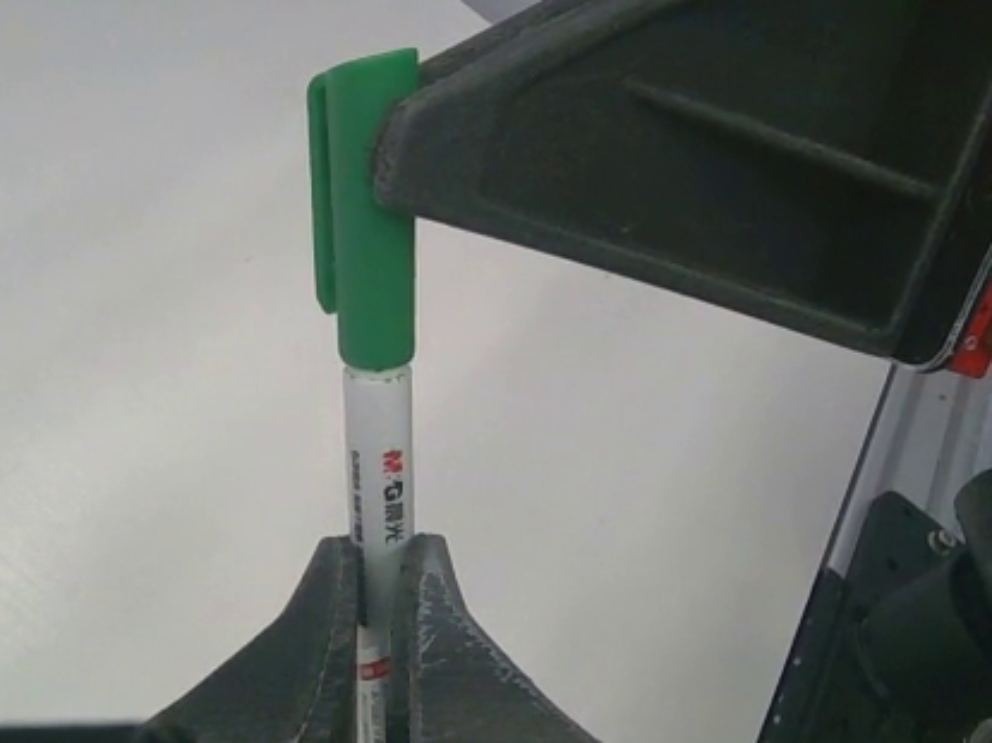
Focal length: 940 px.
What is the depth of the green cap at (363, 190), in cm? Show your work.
True span ≈ 4.0 cm
Opposite edges: (363, 58), (363, 367)
Apparent span = 367 - 58 = 309 px
Distance = focal length · true span / apparent span = 940 · 4.0 / 309 = 12.2 cm
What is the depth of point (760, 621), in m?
0.418
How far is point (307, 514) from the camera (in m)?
0.359
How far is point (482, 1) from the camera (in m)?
0.640
